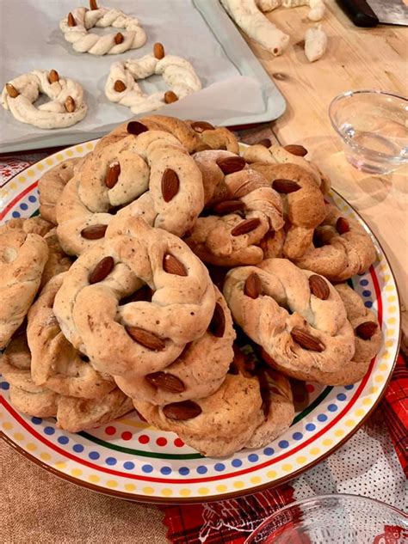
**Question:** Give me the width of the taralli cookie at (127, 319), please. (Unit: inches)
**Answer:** around 3.2 inches

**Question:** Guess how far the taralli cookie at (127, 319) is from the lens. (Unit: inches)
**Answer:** around 16.5 inches

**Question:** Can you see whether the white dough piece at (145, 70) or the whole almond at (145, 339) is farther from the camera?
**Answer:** the white dough piece

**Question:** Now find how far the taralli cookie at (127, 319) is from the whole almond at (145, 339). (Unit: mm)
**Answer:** around 14 millimetres

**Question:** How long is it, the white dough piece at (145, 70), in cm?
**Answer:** around 8.8 centimetres

